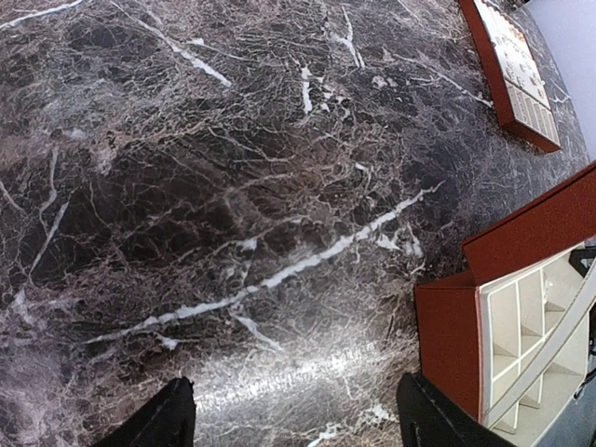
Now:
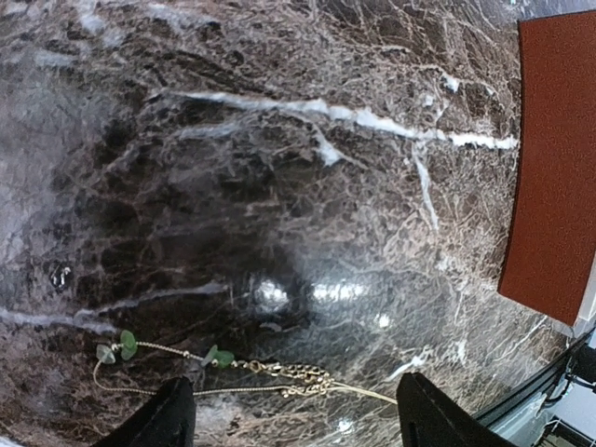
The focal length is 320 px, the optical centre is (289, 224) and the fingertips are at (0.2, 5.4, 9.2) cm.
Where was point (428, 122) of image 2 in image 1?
[236, 287]
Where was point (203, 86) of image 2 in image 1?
[90, 336]
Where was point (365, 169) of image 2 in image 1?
[198, 341]
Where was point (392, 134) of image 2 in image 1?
[208, 311]
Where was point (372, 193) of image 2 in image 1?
[209, 352]
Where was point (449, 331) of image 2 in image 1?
[349, 405]
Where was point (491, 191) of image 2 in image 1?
[334, 294]
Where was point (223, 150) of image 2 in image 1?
[113, 363]
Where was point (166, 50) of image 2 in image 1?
[67, 324]
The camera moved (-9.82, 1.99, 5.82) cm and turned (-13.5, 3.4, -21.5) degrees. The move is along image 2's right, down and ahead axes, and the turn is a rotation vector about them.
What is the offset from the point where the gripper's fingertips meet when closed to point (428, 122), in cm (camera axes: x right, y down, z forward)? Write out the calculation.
In image 1: (236, 287)
Lens distortion: too large to triangulate
Depth by eye ≈ 11.5 cm
Right of the camera ≈ 5.5 cm
Down from the camera ≈ -4.1 cm
Offset = (right, down, depth) - fingertips = (5.5, -4.1, 11.5) - (0.2, 5.4, 9.2) = (5.3, -9.5, 2.3) cm
Would the fingertips close on that exact spot? no
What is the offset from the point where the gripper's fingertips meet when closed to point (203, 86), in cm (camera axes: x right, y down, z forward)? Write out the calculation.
In image 1: (90, 336)
Lens distortion: too large to triangulate
Depth by eye ≈ 8.0 cm
Right of the camera ≈ -2.4 cm
Down from the camera ≈ -3.8 cm
Offset = (right, down, depth) - fingertips = (-2.4, -3.8, 8.0) - (0.2, 5.4, 9.2) = (-2.6, -9.2, -1.2) cm
Would the fingertips close on that exact spot? no
